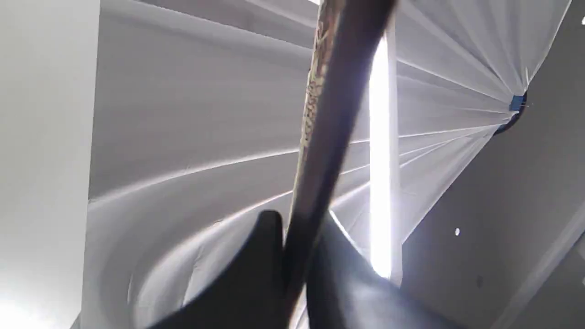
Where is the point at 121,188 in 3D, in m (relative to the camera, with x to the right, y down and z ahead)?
(-0.637, 0.184, 1.585)

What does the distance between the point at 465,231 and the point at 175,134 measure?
280.4 cm

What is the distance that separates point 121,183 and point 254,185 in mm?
503

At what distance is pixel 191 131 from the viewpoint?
145.9 cm

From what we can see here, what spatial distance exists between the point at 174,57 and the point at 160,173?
0.499 m

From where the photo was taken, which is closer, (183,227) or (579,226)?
(183,227)

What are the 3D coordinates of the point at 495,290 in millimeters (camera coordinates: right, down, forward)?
(1720, 1240, 3432)

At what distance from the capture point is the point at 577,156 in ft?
10.138

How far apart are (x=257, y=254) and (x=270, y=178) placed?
1.513 m

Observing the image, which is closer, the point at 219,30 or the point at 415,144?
the point at 219,30

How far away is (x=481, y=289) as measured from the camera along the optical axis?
11.362ft

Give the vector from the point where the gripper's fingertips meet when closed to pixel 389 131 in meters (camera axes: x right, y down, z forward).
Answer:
(0.083, -0.037, 0.219)

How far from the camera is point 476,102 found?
58.05 inches

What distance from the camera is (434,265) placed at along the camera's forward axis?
11.560 feet

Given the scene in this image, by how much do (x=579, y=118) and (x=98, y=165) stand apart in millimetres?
3217

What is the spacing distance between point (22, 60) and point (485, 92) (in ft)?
4.685

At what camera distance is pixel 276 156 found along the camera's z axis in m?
1.543

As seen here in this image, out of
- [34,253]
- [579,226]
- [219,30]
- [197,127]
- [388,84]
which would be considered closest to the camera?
[388,84]

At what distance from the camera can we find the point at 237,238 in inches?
68.60

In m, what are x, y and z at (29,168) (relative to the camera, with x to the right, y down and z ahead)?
(-0.291, 0.031, 0.467)

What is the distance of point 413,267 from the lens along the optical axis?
3.563 metres

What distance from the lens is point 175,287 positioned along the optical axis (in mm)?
1869

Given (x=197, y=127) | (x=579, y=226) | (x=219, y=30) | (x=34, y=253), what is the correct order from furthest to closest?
(x=579, y=226)
(x=197, y=127)
(x=219, y=30)
(x=34, y=253)

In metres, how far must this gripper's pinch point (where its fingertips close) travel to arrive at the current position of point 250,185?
1.500

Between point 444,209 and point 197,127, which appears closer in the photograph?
point 197,127

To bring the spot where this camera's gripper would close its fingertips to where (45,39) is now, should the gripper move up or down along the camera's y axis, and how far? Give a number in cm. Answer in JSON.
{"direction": "up", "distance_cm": 13.3}

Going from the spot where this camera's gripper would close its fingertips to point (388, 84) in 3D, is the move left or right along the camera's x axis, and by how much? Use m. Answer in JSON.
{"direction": "right", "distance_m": 0.086}
